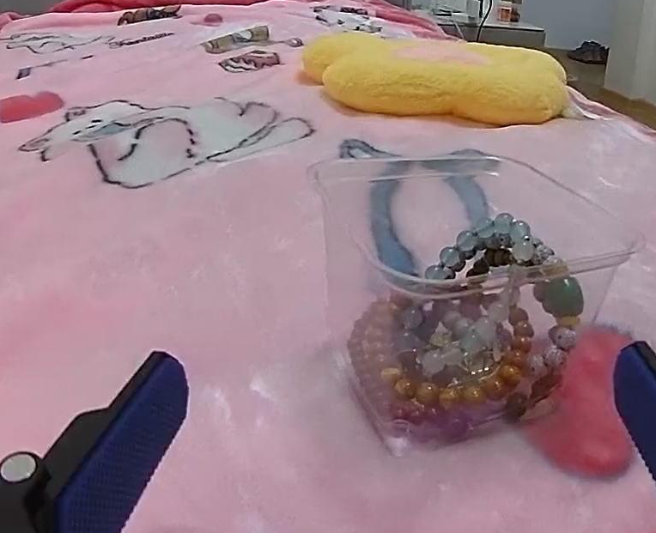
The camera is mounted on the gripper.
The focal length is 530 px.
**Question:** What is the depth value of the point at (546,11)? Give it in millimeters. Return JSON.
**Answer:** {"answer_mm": 3315}

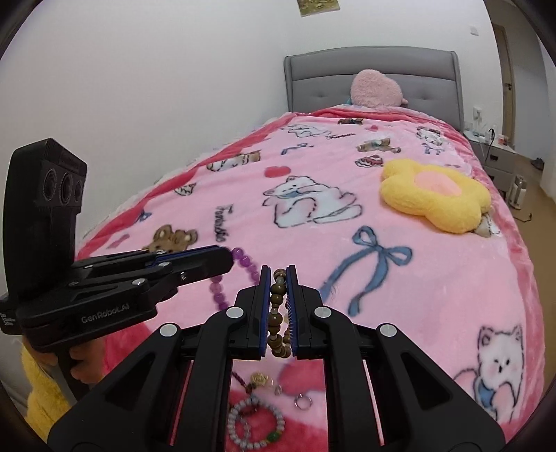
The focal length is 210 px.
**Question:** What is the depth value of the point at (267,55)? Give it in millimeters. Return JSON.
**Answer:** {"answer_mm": 1442}

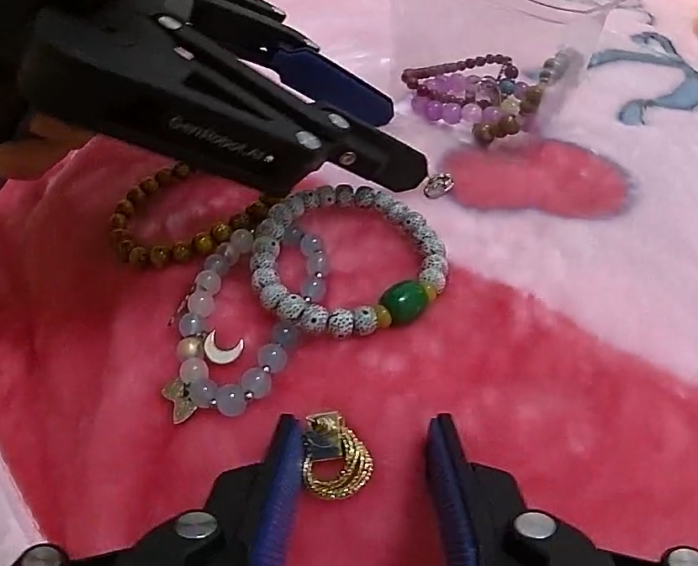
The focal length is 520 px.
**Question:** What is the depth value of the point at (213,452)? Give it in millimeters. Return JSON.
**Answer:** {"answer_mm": 126}

